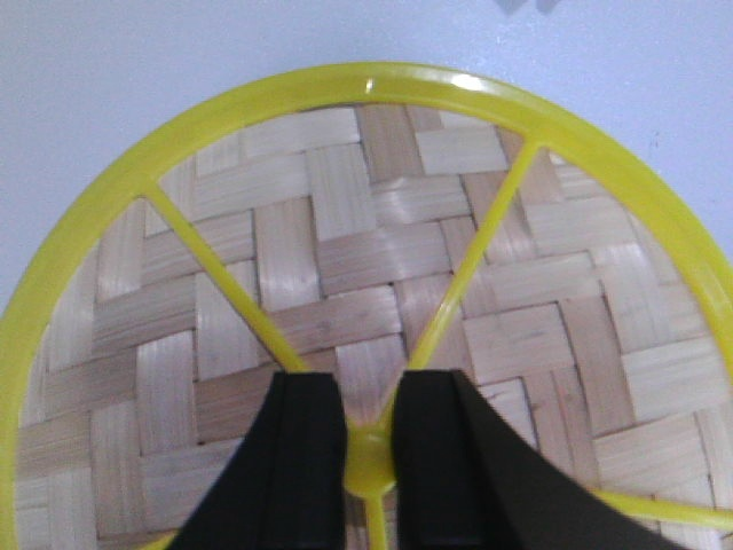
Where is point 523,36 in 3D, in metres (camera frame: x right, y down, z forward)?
(0.091, -0.127, 0.320)

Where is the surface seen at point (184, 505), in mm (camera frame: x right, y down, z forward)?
(-39, 54, 126)

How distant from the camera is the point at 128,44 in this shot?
32.9 centimetres

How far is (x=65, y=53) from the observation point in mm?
329

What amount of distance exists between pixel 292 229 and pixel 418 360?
0.152 feet

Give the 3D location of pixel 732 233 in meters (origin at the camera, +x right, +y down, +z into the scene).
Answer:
(0.190, -0.015, 0.293)

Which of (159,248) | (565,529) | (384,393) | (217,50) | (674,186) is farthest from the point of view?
(217,50)

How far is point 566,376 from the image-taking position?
134 millimetres

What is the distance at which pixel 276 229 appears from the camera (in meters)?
0.146

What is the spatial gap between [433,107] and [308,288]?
6.5 centimetres

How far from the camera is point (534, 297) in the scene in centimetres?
14.0

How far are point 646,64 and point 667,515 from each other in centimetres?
26.4

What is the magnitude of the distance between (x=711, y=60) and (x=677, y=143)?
54mm

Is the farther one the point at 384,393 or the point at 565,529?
the point at 384,393

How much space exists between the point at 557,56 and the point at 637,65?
0.142 feet

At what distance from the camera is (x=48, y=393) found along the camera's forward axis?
0.462 feet

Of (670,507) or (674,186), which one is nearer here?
(670,507)

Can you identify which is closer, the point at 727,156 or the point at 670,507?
the point at 670,507

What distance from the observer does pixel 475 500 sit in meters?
0.083

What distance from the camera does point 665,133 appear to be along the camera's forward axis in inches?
12.01

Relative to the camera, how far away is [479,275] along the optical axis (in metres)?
0.141

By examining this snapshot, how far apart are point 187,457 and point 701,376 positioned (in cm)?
12.5

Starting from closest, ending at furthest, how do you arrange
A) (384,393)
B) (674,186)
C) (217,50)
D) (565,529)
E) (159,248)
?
(565,529) < (384,393) < (159,248) < (674,186) < (217,50)
